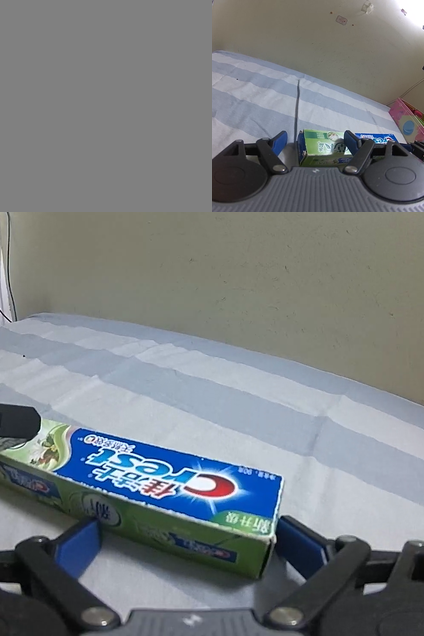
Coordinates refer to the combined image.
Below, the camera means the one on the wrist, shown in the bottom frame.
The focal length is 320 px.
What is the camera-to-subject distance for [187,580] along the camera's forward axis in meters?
0.123

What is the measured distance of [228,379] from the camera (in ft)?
0.958

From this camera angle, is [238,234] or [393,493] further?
[238,234]

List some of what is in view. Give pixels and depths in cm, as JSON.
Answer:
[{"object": "striped bed sheet", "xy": [184, 393], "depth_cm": 26.3}]

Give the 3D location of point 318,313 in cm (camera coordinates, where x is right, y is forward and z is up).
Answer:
(11.7, 32.1, 12.2)

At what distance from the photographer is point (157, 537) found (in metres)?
0.122

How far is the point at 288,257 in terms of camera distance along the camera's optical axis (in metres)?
0.312

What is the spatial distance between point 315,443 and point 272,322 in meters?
0.193

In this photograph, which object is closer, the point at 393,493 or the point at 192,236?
the point at 393,493

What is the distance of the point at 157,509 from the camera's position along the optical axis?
0.113 meters

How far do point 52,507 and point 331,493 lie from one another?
15.3cm

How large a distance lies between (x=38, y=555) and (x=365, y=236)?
14.59 inches

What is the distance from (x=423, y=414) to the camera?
27.7cm

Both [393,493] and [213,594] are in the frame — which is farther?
[393,493]

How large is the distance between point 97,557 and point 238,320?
0.325m

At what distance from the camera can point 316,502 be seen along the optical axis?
0.549ft

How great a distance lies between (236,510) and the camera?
4.51 inches

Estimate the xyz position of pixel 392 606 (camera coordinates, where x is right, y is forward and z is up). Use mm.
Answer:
(40, 52, -38)
